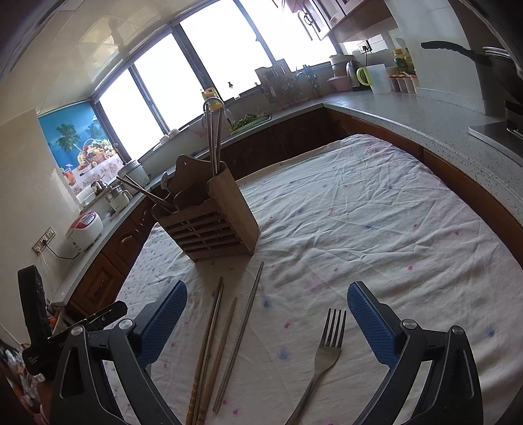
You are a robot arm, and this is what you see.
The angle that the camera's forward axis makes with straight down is 61 deg.
